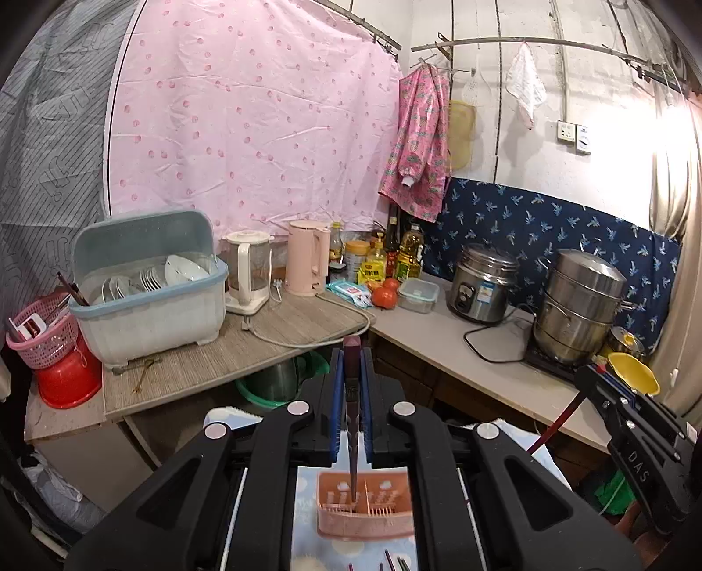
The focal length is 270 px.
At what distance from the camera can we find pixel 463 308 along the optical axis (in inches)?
36.88

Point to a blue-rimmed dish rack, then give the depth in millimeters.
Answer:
(148, 302), 442 millimeters

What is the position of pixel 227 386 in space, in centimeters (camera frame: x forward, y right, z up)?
(85.0, -44.4, -36.2)

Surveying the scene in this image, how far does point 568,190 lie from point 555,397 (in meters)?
0.874

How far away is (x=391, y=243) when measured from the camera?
1.201 meters

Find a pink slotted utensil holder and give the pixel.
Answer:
(366, 511)

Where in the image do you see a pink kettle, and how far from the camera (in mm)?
(306, 257), 891 mm

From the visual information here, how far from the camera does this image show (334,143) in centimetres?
97.8

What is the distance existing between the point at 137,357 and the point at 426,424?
2.245 feet

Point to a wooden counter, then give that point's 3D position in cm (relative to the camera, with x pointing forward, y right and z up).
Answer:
[272,333], at (70.5, -21.5, -13.1)

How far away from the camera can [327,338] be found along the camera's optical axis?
0.723 m

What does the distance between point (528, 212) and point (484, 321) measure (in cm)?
50.2

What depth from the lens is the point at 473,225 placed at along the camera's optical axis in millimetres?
1137

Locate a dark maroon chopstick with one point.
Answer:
(352, 395)

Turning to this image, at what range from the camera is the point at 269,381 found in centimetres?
82.3

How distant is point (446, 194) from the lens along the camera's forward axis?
1.193 meters

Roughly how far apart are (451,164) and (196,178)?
3.765ft

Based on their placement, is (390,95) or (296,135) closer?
(296,135)

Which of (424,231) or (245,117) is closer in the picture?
(245,117)

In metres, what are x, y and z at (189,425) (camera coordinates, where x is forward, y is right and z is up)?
(0.700, -0.548, -0.473)

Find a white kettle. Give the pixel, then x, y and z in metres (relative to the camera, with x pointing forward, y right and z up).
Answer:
(247, 272), at (0.725, -0.294, 0.035)

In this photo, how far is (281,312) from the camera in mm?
814

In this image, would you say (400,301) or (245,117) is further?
(400,301)
